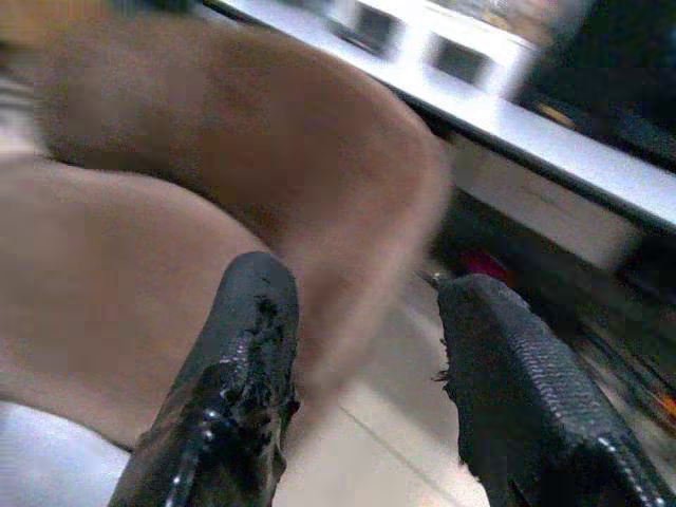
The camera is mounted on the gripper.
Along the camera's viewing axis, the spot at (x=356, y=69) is eighty-eight centimetres out.
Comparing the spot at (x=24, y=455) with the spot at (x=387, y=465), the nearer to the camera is the spot at (x=24, y=455).
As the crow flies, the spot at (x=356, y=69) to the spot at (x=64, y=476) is eighty-one centimetres.
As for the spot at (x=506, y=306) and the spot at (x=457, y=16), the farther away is the spot at (x=457, y=16).
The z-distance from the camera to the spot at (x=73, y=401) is fifty centimetres.
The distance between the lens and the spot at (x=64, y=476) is forty-four centimetres.
